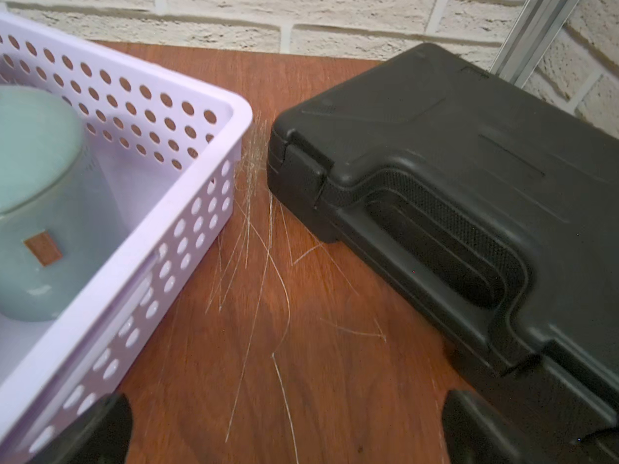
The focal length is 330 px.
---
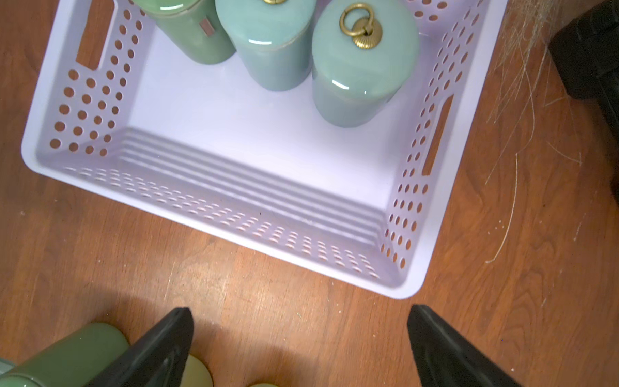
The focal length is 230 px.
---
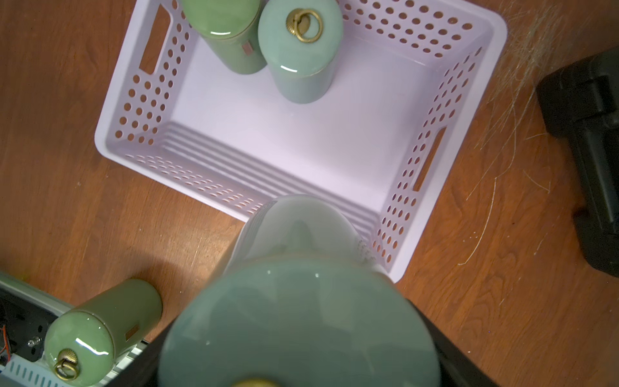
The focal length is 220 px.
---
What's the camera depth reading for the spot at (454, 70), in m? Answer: 0.23
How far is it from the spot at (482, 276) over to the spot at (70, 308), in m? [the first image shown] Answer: 0.18
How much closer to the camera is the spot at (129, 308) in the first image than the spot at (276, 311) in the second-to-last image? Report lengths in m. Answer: 0.13
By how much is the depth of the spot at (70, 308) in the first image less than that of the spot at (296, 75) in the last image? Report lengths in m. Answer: 0.10
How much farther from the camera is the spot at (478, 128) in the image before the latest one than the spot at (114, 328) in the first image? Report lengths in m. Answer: 0.13
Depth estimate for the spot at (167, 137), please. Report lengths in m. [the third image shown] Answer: 0.30
